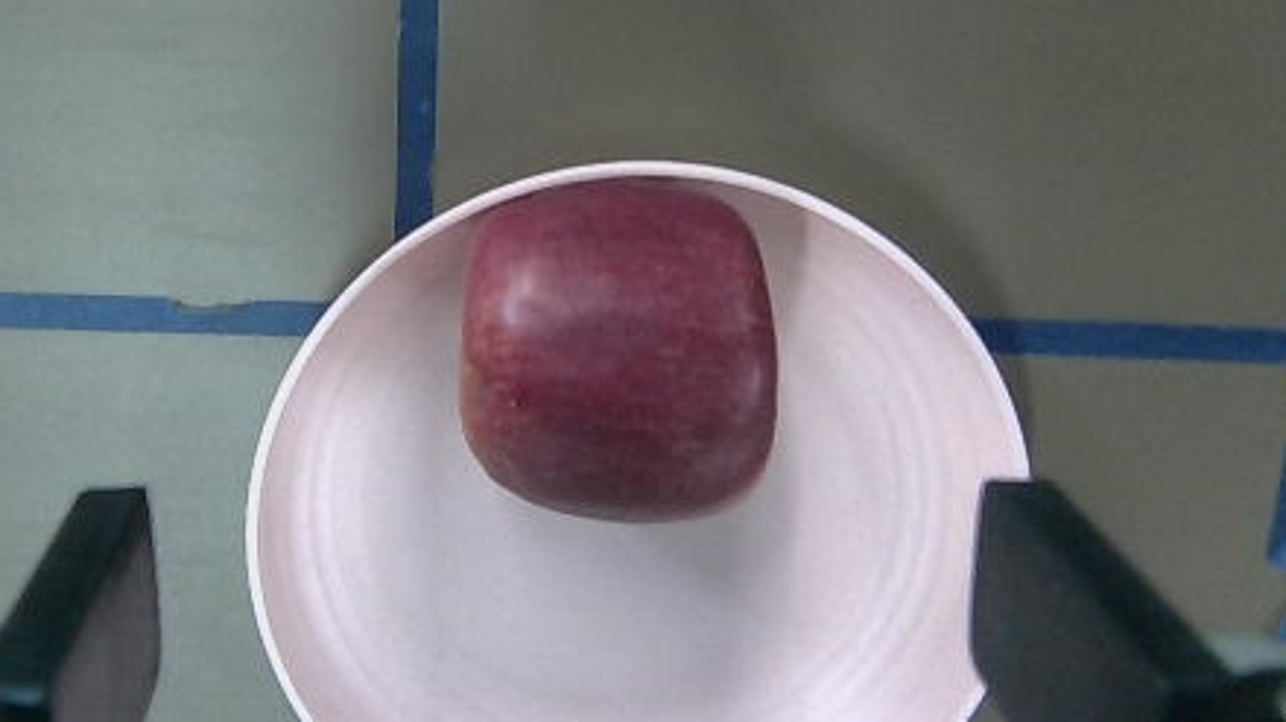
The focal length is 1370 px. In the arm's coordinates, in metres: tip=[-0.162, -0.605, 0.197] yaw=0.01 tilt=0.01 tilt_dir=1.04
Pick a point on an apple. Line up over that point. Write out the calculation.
Apple: at (618, 387)
Going straight down, the gripper lands at: (527, 252)
Offset right in the image ≈ 0.018 m
Offset up in the image ≈ -0.024 m
Image right, in the arm's axes = (cos(yaw), sin(yaw)) = (cos(0.01), sin(0.01)) = (1.000, 0.010)
Image up, in the arm's axes = (-sin(yaw), cos(yaw)) = (-0.010, 1.000)
Move = offset right × image right + offset up × image up = 0.018 × (1.000, 0.010) + (-0.024) × (-0.010, 1.000) = (0.018, -0.024) m
Goal = tip + move = (-0.162, -0.605) + (0.018, -0.024) = (-0.144, -0.629) m
Length of the move = √(0.018² + (-0.024)²) = 0.030 m
Lined up before moving (within 0.02 m)? 0.030 ≥ 0.02, so no
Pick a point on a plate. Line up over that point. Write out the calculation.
Plate: at (597, 705)
Going straight down, the gripper lands at: (527, 252)
Offset right in the image ≈ 0.021 m
Offset up in the image ≈ -0.145 m
Image right, in the arm's axes = (cos(yaw), sin(yaw)) = (cos(0.01), sin(0.01)) = (1.000, 0.010)
Image up, in the arm's axes = (-sin(yaw), cos(yaw)) = (-0.010, 1.000)
Move = offset right × image right + offset up × image up = 0.021 × (1.000, 0.010) + (-0.145) × (-0.010, 1.000) = (0.022, -0.145) m
Goal = tip + move = (-0.162, -0.605) + (0.022, -0.145) = (-0.140, -0.750) m
Length of the move = √(0.022² + (-0.145)²) = 0.147 m
Lined up before moving (within 0.02 m)? 0.147 ≥ 0.02, so no
